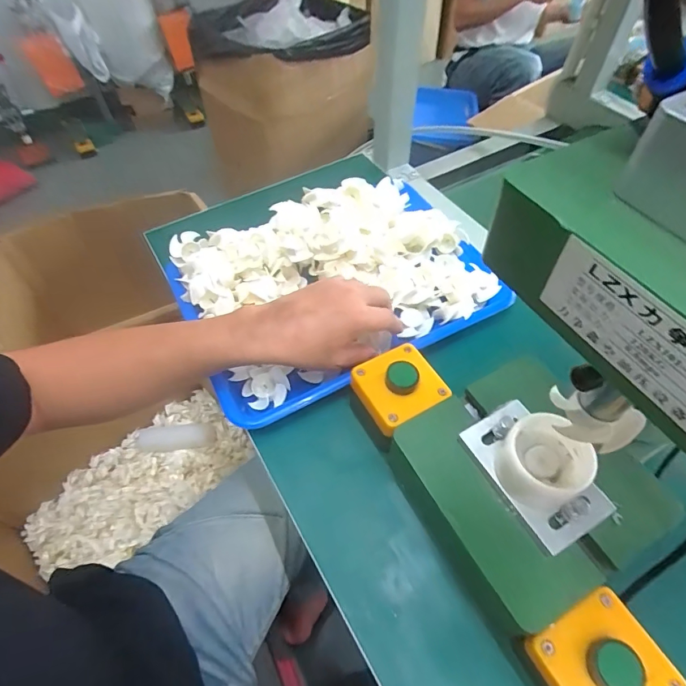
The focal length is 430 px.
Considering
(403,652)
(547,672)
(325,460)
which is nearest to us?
(547,672)

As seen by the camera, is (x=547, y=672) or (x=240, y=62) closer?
(x=547, y=672)

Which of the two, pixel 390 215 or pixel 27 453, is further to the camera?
pixel 27 453

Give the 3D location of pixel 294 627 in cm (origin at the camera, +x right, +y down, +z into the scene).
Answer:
(-9.1, 53.5, 81.0)

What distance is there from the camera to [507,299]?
46.9 cm

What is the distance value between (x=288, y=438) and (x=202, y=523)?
203 mm

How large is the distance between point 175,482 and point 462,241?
2.621ft

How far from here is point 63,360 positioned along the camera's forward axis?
14.41 inches

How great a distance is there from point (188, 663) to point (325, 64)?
1.516 meters

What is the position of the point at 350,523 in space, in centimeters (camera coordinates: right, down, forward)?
(0.6, 15.6, 37.1)

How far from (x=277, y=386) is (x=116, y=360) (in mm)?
141

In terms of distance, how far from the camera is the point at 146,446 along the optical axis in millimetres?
985

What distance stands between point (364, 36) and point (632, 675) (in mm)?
1663

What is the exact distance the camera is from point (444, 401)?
0.365 meters

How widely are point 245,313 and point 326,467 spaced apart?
0.160m

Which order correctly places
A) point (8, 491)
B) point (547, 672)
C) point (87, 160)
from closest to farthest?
point (547, 672) → point (8, 491) → point (87, 160)

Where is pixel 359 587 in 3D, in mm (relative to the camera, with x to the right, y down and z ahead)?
(13, 193, 340)

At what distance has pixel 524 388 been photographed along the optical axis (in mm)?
382

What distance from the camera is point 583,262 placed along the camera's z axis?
0.131 m

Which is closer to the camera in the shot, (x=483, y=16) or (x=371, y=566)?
(x=371, y=566)

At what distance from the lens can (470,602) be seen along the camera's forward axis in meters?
0.329

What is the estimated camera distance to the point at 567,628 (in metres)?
0.274

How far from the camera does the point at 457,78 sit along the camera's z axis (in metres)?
1.723
